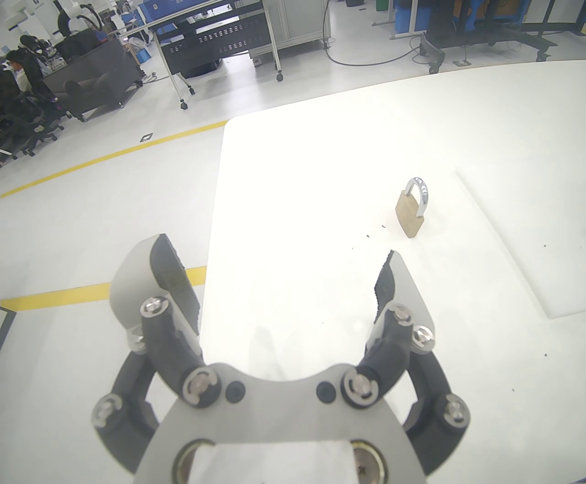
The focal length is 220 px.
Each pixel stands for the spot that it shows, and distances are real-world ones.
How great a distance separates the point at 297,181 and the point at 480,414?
1.056ft

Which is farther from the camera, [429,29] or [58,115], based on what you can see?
[58,115]

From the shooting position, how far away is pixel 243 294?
0.255 m

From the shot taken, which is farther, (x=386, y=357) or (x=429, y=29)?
(x=429, y=29)

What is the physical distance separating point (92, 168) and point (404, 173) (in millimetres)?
2770

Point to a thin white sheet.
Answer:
(526,238)

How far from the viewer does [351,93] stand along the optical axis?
1.484ft

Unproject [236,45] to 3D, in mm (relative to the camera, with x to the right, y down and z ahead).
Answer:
(-501, -2040, 2175)

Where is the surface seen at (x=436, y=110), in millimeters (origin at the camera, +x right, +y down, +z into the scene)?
(266, -230, 367)

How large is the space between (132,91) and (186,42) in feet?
5.326

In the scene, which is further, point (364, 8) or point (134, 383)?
point (364, 8)

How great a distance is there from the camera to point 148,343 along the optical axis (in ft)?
0.224

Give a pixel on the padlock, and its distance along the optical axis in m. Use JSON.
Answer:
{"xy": [412, 211], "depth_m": 0.231}

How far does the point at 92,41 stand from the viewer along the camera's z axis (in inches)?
88.47

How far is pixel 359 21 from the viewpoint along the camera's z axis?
117.69 inches

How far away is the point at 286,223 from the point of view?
0.296 metres

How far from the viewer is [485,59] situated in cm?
182.8

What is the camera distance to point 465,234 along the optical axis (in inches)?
9.31

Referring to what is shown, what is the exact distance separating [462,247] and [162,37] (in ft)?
9.835
